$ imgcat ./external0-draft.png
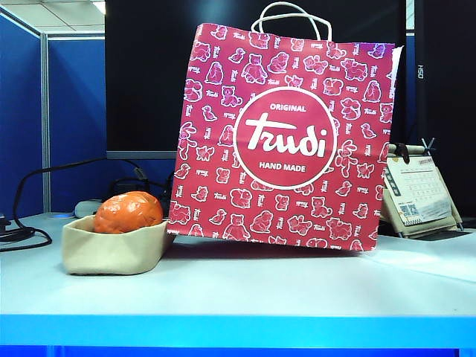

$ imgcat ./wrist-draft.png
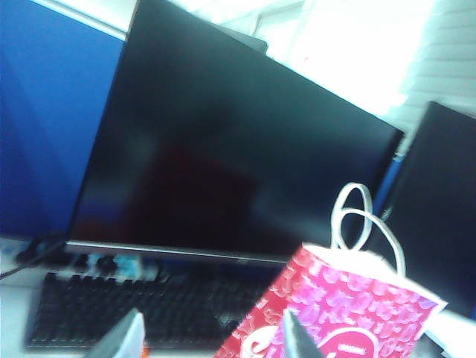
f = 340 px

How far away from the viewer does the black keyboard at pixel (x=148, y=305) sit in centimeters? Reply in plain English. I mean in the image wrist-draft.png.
The depth of the black keyboard at pixel (x=148, y=305) is 56.3 cm.

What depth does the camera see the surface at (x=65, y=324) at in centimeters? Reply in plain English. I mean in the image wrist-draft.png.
The distance from the camera to the surface at (x=65, y=324) is 47.2 cm.

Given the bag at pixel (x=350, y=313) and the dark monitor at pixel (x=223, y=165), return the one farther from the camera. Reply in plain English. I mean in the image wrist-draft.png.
Depth comparison of the bag at pixel (x=350, y=313) and the dark monitor at pixel (x=223, y=165): the farther is the dark monitor.

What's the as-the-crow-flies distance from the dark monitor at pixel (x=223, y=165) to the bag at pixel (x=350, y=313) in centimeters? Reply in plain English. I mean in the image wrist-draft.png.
The vector from the dark monitor at pixel (x=223, y=165) to the bag at pixel (x=350, y=313) has a length of 29.1 cm.

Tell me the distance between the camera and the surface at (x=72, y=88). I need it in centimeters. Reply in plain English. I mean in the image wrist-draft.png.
The distance from the camera to the surface at (x=72, y=88) is 59.8 cm.

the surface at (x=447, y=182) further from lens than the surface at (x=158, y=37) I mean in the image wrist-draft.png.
yes

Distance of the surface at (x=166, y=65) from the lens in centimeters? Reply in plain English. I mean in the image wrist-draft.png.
The distance between the camera and the surface at (x=166, y=65) comes out to 45.5 cm.

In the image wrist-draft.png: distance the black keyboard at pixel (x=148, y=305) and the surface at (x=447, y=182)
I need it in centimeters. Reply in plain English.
In the real scene, the black keyboard at pixel (x=148, y=305) and the surface at (x=447, y=182) are separated by 68.1 cm, point to point.

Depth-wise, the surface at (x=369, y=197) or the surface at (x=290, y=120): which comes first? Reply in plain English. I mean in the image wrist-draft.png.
Depth-wise, of the surface at (x=369, y=197) and the surface at (x=290, y=120), the nearer is the surface at (x=290, y=120).

